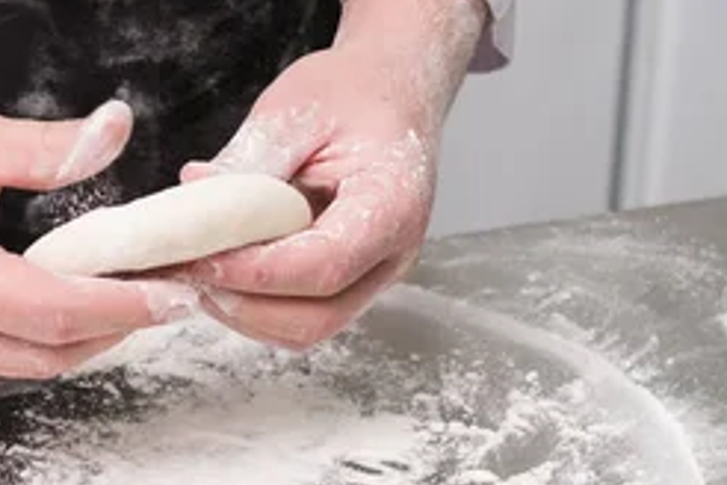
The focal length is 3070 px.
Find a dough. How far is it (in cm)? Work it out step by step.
Location: (175, 226)
Endpoints: (25, 255), (305, 199)
Size in pixels = sqrt((305 - 25)^2 + (255 - 199)^2) = 286 px
True size: about 11.4 cm
Distance = focal length * true size / size in pixels = 3070 * 11.4 / 286 = 122.4 cm
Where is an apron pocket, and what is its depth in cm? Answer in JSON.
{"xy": [110, 22], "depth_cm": 146.1}
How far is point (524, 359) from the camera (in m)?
1.350
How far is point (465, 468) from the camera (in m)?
1.266
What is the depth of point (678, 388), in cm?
132.4
